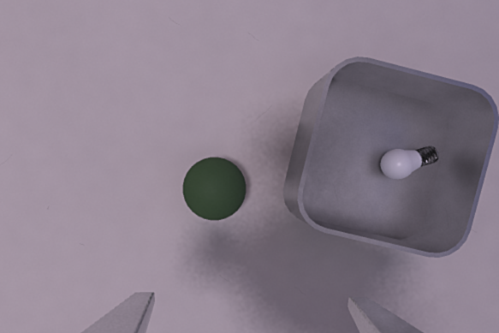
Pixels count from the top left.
wrist-cam fingertip alignment to the tray @ (376, 127): right by 9.5 cm, up by 4.0 cm
the bulb @ (406, 161) distance along gripper axis: 11.2 cm
planar fingertip move to the surface at (86, 169): left by 10.3 cm, up by 1.3 cm
